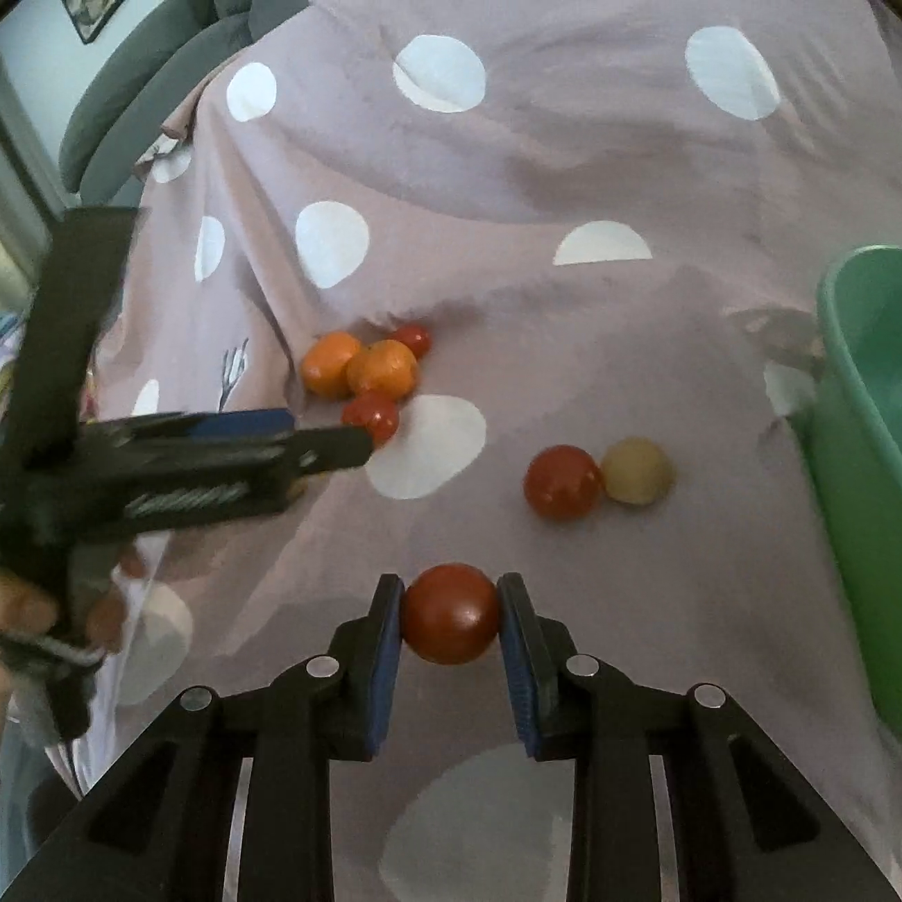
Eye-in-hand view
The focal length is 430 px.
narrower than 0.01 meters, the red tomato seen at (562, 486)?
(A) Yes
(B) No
(B) No
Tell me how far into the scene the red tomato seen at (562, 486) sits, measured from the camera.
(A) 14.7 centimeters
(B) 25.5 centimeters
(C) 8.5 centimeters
(A) 14.7 centimeters
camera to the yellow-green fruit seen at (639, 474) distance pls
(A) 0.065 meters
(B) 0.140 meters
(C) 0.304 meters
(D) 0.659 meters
(B) 0.140 meters
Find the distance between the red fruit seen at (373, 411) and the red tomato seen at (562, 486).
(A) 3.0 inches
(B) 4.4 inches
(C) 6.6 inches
(B) 4.4 inches
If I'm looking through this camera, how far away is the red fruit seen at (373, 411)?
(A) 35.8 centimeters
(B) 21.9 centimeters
(B) 21.9 centimeters
